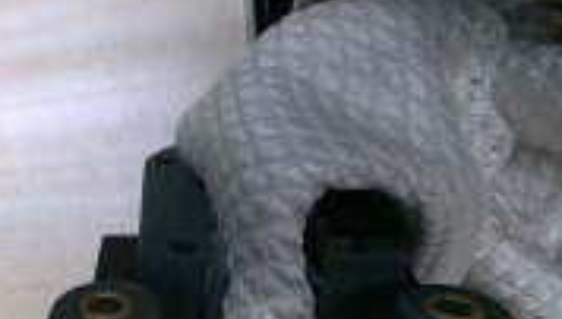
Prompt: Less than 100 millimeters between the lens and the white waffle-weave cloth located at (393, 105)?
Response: Yep.

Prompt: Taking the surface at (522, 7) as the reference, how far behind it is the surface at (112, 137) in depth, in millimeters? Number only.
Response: 37

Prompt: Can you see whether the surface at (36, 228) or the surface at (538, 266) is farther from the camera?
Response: surface at (36, 228)

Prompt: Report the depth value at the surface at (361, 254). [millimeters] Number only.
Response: 76

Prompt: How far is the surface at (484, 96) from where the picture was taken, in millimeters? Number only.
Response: 91

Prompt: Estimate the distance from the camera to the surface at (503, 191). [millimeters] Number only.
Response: 95

